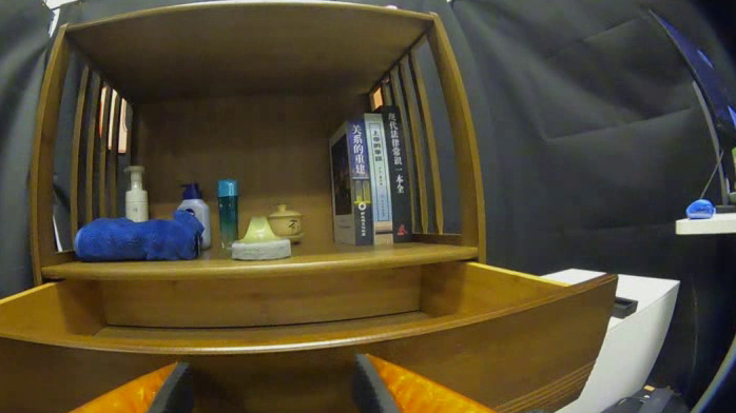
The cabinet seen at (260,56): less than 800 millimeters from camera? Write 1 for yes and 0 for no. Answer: 1
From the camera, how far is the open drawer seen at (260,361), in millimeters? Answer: Roughly 138 millimeters.
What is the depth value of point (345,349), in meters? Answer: Somewhere near 0.152 meters.
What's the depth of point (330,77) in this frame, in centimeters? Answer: I'd say 71.1 centimeters.
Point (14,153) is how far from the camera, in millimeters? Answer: Depth: 788 millimeters.
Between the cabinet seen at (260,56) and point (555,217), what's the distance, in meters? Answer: Approximately 1.403 meters.
